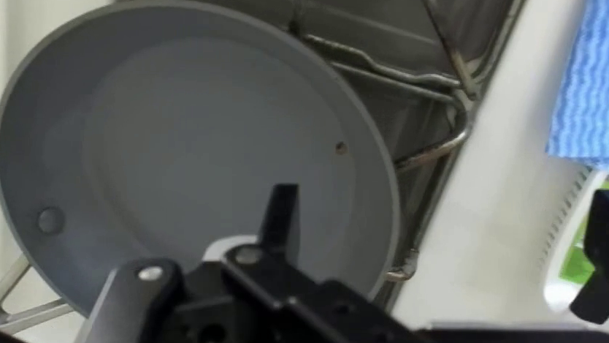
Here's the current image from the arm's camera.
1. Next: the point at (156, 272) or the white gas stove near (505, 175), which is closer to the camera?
The point at (156, 272).
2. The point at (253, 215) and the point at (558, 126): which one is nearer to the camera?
The point at (558, 126).
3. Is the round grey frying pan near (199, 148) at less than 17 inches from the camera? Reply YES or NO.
YES.
